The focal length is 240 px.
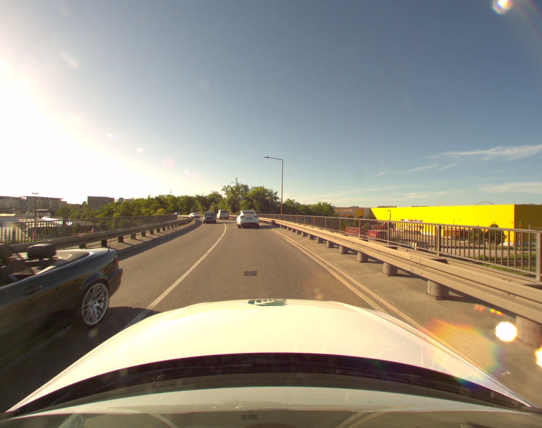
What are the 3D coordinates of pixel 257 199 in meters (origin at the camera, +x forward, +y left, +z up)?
(62.60, 3.72, 3.98)

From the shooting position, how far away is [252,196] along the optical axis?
60.3 m

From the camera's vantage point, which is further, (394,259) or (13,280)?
(394,259)

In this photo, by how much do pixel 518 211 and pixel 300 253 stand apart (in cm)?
10486

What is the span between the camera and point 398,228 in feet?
30.9

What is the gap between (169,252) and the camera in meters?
9.11

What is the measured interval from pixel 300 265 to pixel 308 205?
64.9 metres

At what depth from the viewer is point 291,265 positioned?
659cm

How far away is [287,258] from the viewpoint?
7551 millimetres

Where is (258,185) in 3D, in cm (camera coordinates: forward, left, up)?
(7356, 403, 877)

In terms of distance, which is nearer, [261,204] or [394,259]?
[394,259]

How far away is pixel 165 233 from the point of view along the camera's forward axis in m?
16.4

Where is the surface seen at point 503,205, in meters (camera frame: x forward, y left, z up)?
(81.69, -78.15, 2.99)

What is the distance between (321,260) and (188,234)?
37.8ft

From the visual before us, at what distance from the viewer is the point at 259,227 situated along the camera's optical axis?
2120 centimetres

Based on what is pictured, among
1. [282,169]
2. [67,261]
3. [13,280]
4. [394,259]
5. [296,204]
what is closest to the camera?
[13,280]

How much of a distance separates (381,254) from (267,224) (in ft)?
66.1

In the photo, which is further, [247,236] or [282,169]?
[282,169]

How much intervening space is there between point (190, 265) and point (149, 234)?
396 inches

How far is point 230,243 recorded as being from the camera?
1117 centimetres

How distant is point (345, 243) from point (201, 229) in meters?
15.9

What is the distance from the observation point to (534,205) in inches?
3082

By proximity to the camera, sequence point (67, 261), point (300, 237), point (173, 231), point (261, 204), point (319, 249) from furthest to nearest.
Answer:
point (261, 204) > point (173, 231) > point (300, 237) > point (319, 249) > point (67, 261)
